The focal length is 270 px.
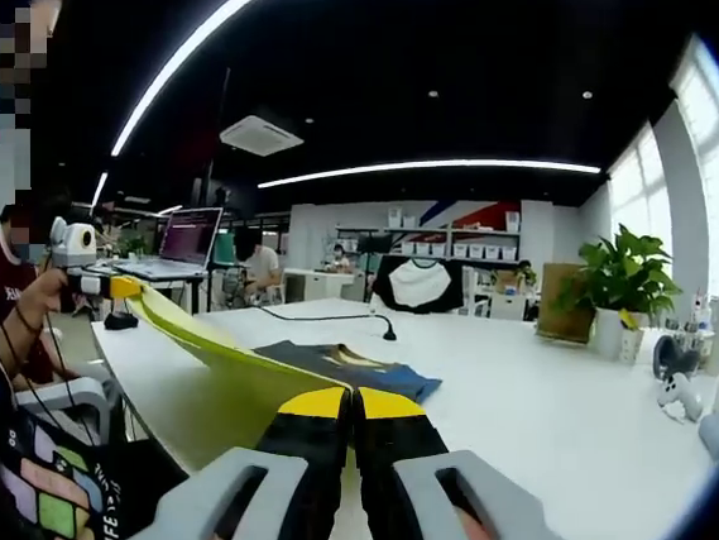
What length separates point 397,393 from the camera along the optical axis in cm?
35.8

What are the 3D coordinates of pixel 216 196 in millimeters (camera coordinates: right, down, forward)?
(-1197, -617, 1956)

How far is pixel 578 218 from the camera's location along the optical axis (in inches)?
153.45

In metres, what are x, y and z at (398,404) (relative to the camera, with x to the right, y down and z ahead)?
(0.016, 0.053, 0.095)

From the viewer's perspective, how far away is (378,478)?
52mm

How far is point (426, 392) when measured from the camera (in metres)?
0.367

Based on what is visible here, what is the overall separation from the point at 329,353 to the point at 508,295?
273.5cm

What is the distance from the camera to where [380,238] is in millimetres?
4249

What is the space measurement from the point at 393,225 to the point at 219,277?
3.831 m

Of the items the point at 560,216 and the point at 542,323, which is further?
the point at 560,216

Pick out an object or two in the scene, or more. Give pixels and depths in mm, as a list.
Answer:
- counter (557,407): 282 mm
- cloth (210,344): 189 mm

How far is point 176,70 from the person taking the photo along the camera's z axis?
5.038 ft

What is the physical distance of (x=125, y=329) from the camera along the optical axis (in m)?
0.430

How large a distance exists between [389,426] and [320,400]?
0.033 meters

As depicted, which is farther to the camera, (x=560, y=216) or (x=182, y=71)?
(x=560, y=216)

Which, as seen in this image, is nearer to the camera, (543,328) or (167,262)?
(543,328)

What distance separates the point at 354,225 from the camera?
218.31 inches

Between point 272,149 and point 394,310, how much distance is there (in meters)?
3.301
